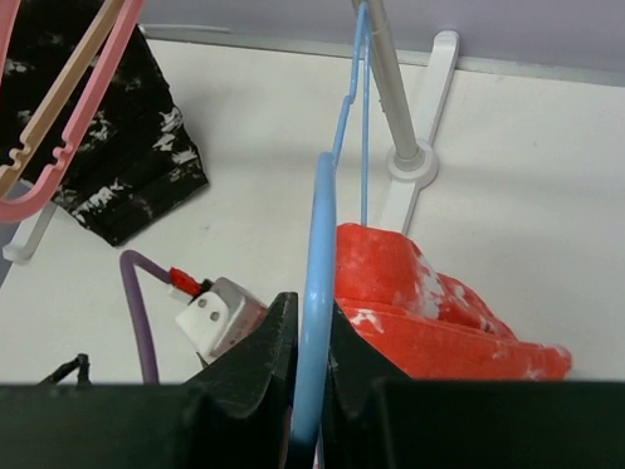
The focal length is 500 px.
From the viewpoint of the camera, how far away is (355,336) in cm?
10.5

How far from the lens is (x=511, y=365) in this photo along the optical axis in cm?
31.9

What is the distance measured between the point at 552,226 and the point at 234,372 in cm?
53.8

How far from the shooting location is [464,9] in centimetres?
59.0

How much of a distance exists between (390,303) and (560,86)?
18.36 inches

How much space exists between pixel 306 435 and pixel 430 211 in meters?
0.516

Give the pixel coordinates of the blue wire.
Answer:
(316,262)

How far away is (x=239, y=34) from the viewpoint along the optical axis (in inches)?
29.92

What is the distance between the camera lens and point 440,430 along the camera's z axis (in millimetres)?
34

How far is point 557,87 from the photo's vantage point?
600mm

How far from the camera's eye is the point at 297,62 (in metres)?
0.713

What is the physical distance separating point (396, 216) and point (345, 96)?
0.201 metres

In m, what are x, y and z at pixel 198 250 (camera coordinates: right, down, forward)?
(-0.149, 0.021, 0.645)

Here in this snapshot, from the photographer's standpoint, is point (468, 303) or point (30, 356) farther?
point (30, 356)

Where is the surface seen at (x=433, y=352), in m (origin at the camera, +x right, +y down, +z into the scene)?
(0.067, 0.066, 0.276)

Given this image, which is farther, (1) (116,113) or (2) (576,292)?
(1) (116,113)

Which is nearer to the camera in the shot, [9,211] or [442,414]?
[442,414]

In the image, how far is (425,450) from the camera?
0.035 m
